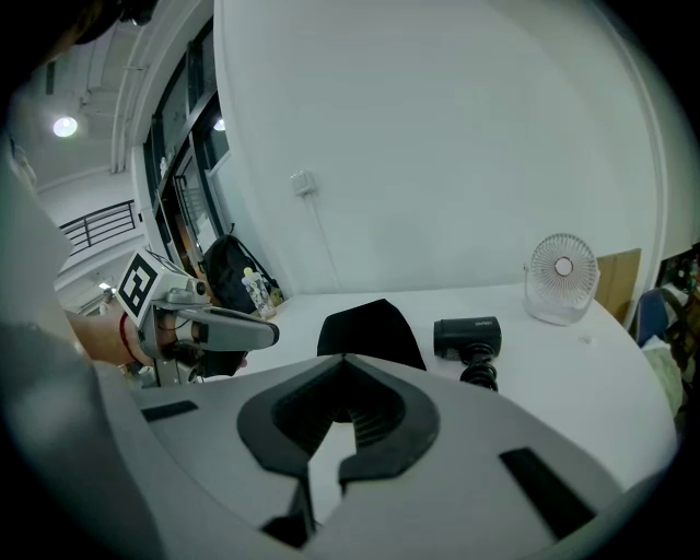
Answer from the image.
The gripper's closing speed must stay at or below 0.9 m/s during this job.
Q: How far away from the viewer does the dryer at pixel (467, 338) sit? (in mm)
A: 230 millimetres.
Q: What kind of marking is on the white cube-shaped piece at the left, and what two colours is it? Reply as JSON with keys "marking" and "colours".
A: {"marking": "square fiducial-style pattern", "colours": ["black", "white"]}
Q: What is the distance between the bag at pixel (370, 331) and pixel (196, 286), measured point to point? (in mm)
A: 365 millimetres.
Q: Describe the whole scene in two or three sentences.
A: A grey gripper with black-lined jaws reaches over a white table that stands against a plain pale wall. On the table are a black hair-dryer-like device with a coiled cord, a small white fan and a dark black object. At the left, a person's hand holds another gripper-like device, with a black backpack and dark-framed windows behind it.
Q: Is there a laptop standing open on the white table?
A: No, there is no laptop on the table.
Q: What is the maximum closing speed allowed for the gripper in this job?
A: The maximum closing speed allowed is 0.9 m/s.
